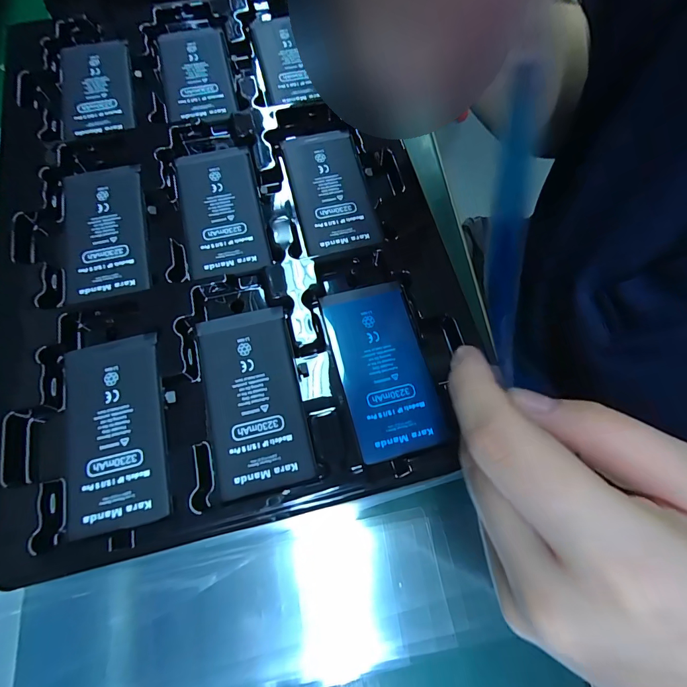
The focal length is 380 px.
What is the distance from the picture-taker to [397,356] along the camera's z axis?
0.187m

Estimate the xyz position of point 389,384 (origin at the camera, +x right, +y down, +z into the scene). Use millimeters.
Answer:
(22, 19, 182)

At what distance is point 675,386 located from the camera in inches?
7.11

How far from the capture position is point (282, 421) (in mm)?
174

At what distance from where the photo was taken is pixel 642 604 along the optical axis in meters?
0.084

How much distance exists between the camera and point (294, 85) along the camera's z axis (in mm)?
246

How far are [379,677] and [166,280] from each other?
0.235 m

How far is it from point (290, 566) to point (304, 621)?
27mm

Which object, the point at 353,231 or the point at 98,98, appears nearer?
the point at 353,231

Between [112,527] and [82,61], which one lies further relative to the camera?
[82,61]

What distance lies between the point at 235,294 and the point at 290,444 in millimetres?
84

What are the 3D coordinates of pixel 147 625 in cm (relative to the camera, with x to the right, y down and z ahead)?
(-10.6, 15.2, 20.5)

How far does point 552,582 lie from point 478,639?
15.0 cm

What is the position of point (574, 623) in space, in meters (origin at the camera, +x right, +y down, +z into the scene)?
(0.057, 0.069, 0.094)

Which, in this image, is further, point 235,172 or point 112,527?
point 235,172

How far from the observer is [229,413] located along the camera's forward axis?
17.5 cm

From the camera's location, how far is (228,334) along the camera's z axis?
188 mm

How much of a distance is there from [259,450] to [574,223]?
0.198 meters

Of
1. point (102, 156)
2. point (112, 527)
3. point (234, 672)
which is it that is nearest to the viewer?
point (112, 527)

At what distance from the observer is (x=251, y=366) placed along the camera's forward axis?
0.602ft

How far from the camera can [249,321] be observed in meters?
0.191

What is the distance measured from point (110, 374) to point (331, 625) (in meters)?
0.176

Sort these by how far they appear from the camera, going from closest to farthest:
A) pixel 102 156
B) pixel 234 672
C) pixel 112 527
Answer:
pixel 112 527 < pixel 234 672 < pixel 102 156
